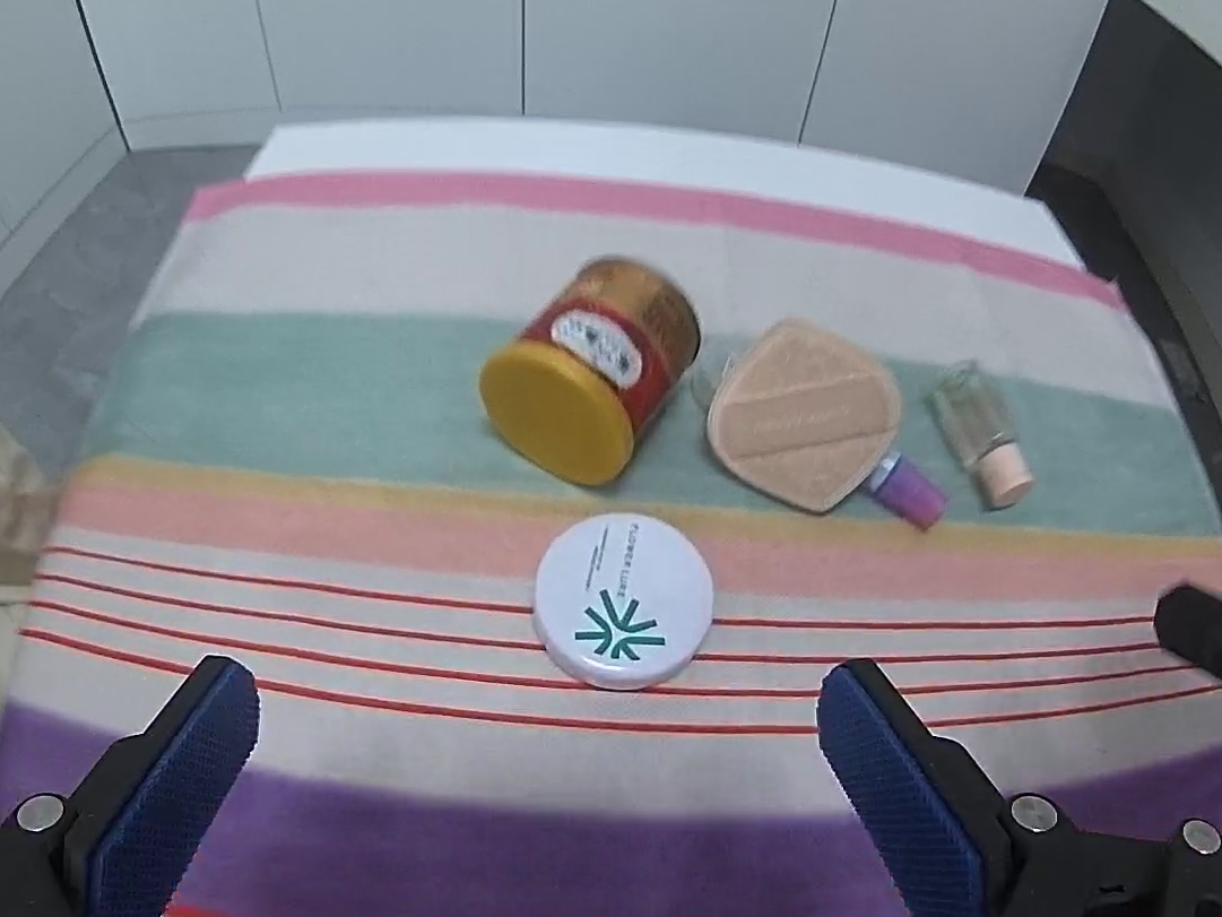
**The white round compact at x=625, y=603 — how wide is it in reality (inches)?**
Approximately 2.2 in.

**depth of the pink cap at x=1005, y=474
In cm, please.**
Approximately 23.2 cm.

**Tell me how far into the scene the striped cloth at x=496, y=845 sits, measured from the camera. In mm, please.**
Approximately 182 mm.

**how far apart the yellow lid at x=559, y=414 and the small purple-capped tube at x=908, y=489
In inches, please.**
Approximately 5.4 in.

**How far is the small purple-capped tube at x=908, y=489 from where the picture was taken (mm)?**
Approximately 236 mm.

